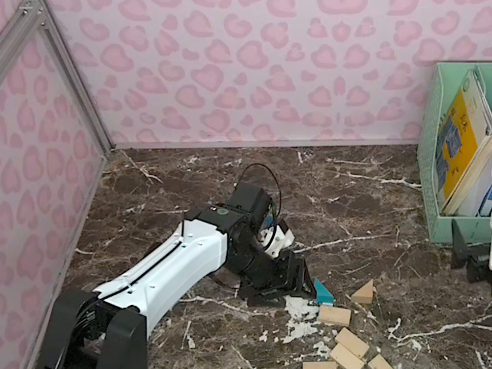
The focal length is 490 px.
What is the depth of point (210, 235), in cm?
61.8
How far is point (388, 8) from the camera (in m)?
1.01
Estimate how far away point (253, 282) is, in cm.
75.7
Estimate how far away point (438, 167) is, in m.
1.13
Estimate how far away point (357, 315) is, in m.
0.94
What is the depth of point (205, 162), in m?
1.21
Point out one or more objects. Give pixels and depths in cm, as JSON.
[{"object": "wooden triangle block", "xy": [363, 296], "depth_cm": 95.5}, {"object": "wooden block", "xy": [328, 315], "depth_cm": 93.4}, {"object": "yellow book", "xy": [467, 132], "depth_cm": 98.6}, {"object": "wooden block", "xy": [381, 367], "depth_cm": 86.9}]
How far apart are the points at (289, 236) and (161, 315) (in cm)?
35.5
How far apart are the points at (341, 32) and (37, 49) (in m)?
0.62
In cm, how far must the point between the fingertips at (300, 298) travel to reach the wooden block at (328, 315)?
11.2
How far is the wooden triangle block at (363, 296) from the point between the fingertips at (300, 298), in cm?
16.2
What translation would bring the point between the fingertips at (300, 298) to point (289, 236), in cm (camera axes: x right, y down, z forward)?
-2.1, -10.7, 1.0
